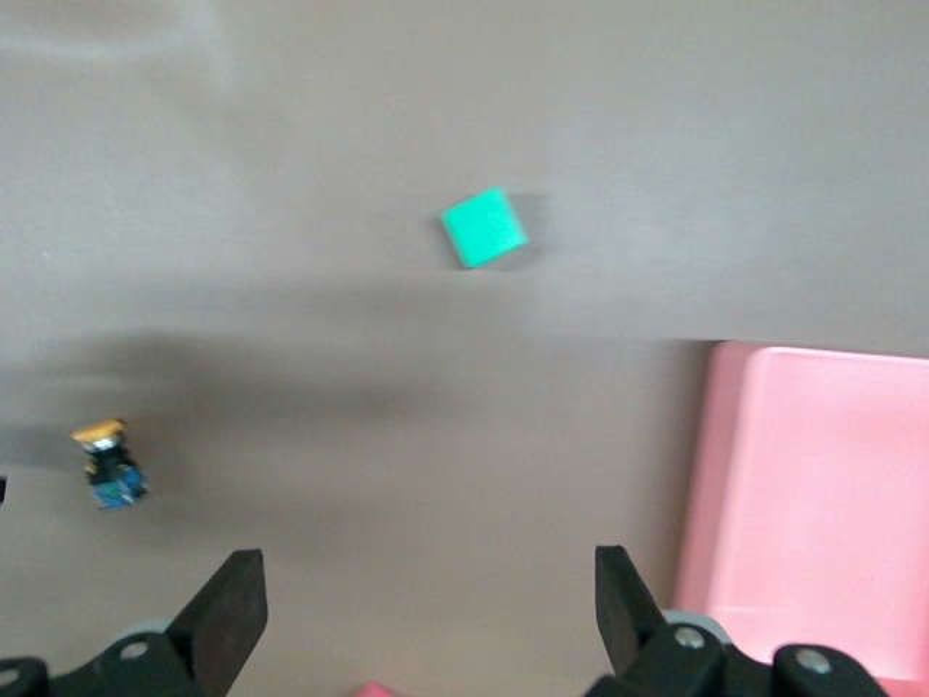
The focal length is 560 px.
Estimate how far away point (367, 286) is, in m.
0.505
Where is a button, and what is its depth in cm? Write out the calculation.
Location: (109, 465)
Endpoints: (94, 424), (126, 505)
Span in pixels = √((126 - 94)² + (505 - 424)²) = 87 px
Actual span ≈ 8.2 cm
Depth = focal length × actual span / span in pixels = 560 × 8.2 / 87 = 52.8 cm
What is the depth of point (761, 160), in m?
0.460
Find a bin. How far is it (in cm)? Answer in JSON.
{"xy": [812, 495], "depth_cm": 50.1}
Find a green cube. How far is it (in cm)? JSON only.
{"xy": [484, 230], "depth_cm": 43.6}
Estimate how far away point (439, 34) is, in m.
0.466
